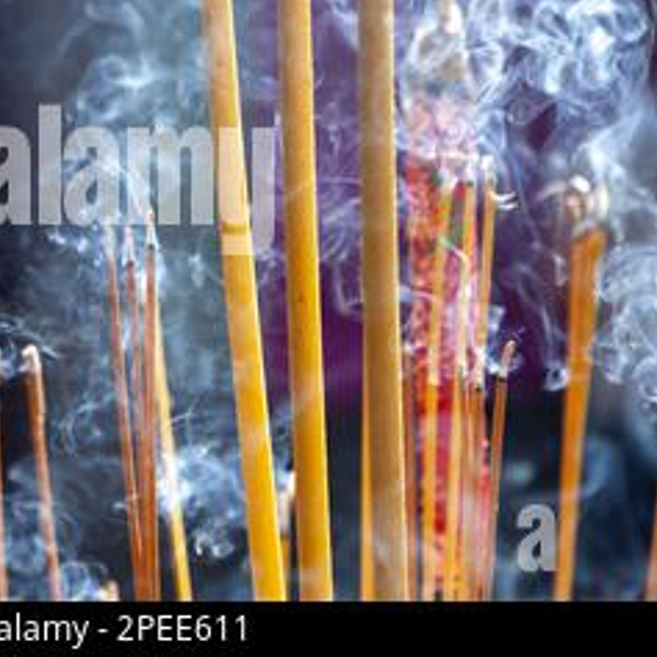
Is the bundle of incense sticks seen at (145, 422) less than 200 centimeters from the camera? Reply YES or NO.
YES.

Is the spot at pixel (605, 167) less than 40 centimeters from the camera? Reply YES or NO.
NO.

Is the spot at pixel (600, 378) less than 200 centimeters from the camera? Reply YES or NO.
YES.

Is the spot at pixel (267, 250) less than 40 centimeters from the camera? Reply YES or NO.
NO.

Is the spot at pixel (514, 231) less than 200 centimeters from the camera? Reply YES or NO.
YES.

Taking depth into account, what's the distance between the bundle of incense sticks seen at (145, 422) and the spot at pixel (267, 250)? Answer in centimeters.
Roughly 12.3 centimeters.

